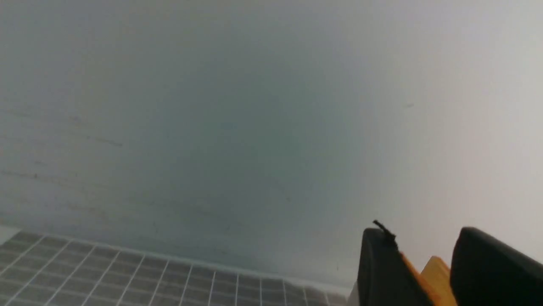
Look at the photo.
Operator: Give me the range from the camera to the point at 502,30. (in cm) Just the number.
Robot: 55.8
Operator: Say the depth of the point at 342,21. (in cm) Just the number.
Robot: 53.6
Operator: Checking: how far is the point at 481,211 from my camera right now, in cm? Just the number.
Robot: 65.9
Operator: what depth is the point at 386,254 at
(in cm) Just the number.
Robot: 9.7
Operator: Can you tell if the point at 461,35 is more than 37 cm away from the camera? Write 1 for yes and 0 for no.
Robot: 1
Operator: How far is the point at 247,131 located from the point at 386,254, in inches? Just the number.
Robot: 19.4
